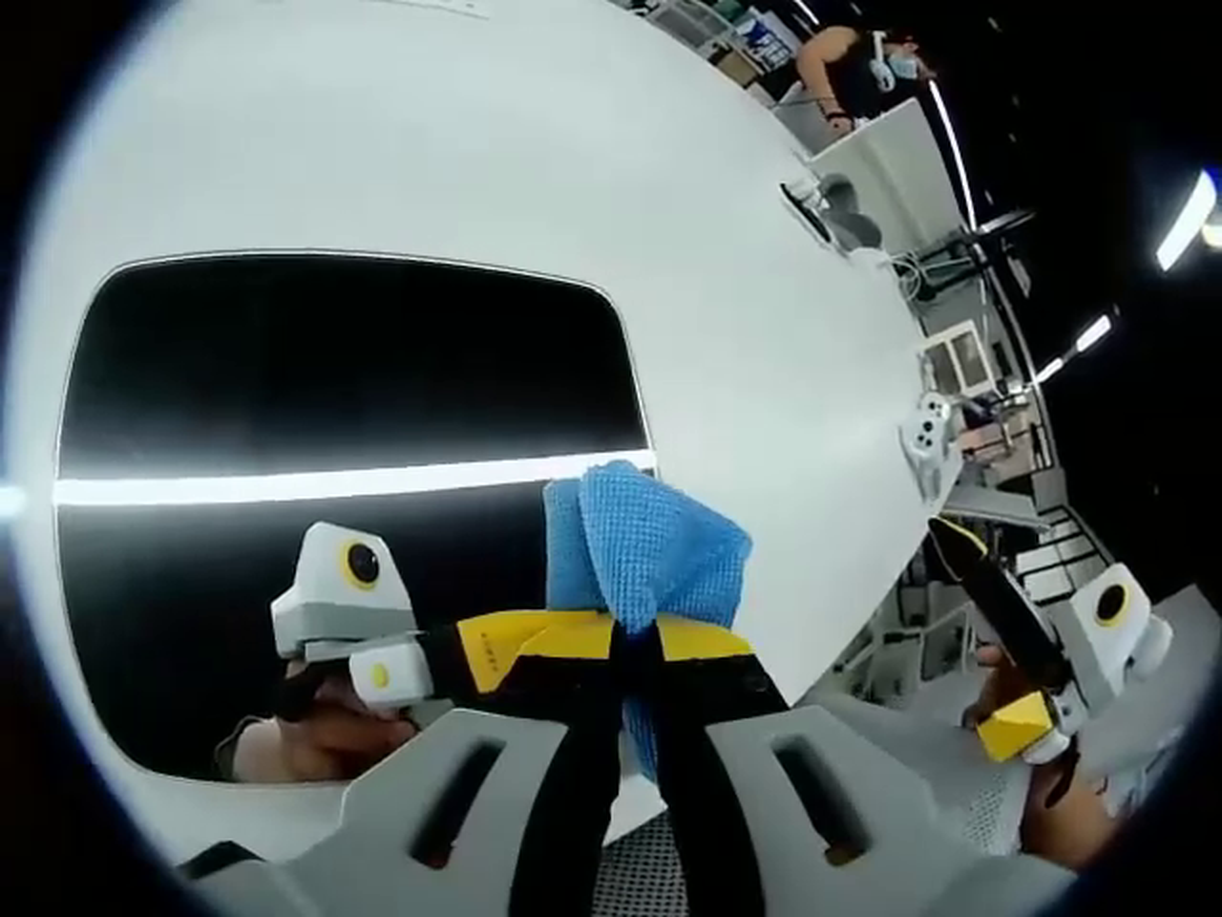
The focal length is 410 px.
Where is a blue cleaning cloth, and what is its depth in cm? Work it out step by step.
Location: (638, 553)
Opposite edges: (646, 475), (649, 624)
Size in pixels = sqrt((649 - 646)^2 + (624 - 475)^2) = 149 px
Physical size: about 4.6 cm
Distance from the camera = focal length * physical size / size in pixels = 410 * 4.6 / 149 = 12.7 cm
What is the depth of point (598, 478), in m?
0.126
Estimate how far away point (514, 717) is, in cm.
6.4
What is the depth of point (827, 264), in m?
0.468
